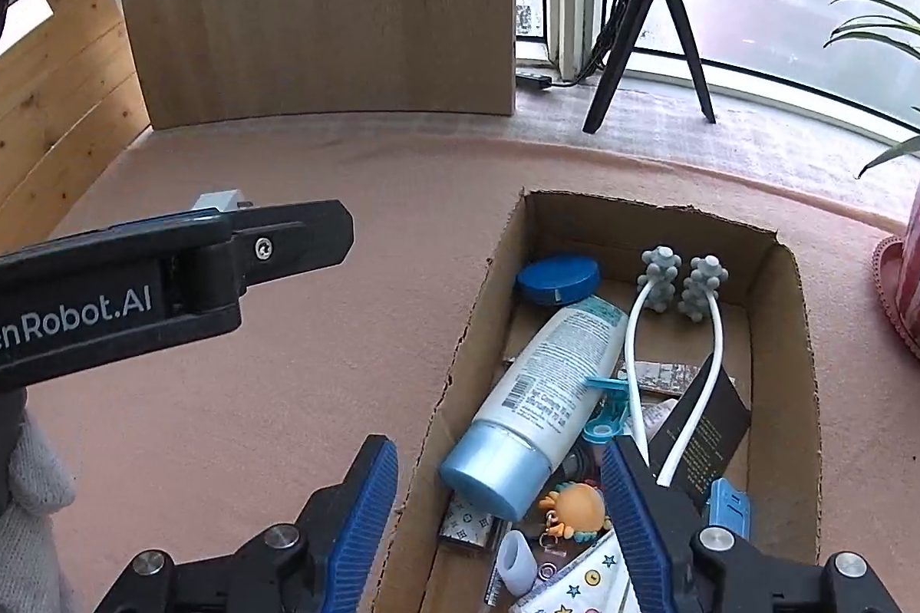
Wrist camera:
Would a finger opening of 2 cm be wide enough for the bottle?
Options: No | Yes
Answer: No
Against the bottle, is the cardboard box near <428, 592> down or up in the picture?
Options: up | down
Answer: down
